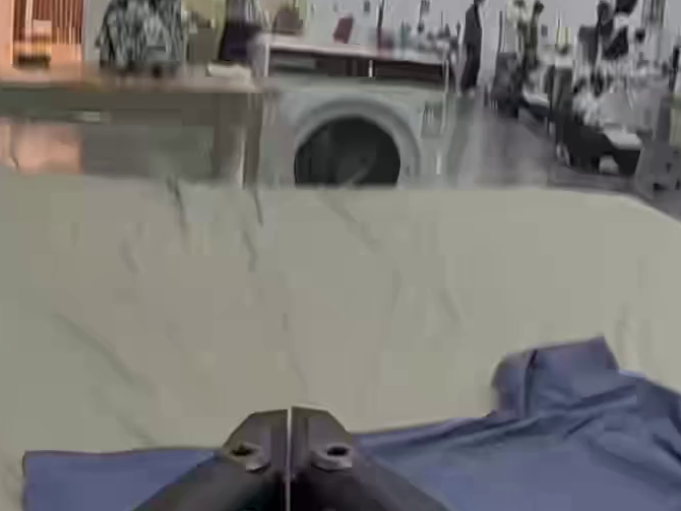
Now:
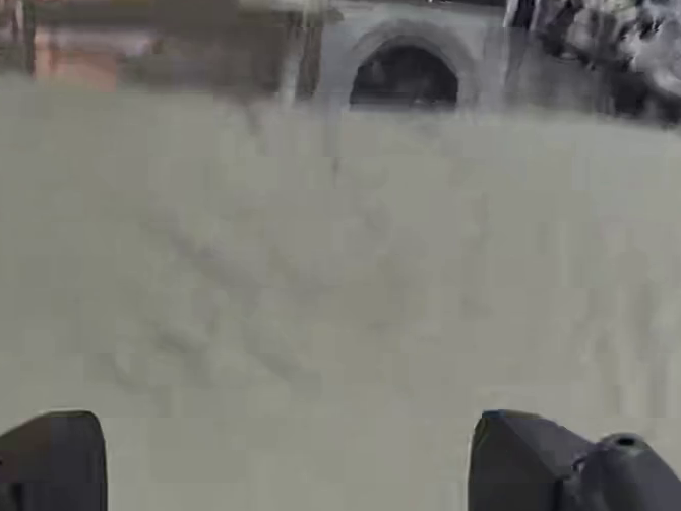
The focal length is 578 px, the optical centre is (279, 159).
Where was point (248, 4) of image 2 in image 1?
[192, 85]
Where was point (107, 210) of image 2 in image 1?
[27, 308]
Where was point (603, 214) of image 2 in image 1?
[527, 296]
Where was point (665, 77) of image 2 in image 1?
[618, 133]
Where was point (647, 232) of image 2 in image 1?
[572, 311]
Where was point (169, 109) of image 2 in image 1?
[102, 198]
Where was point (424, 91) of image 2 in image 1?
[368, 164]
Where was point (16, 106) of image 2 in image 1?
out of view
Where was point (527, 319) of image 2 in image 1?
[430, 414]
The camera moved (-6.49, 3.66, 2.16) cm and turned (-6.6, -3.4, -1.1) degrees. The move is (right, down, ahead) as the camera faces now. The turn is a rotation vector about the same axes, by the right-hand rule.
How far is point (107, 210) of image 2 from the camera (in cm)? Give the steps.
In image 1: (27, 308)
Lens distortion: too large to triangulate
Depth: about 63.2 cm
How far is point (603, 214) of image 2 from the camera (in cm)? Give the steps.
In image 1: (527, 296)
Lens distortion: too large to triangulate
Depth: about 75.0 cm
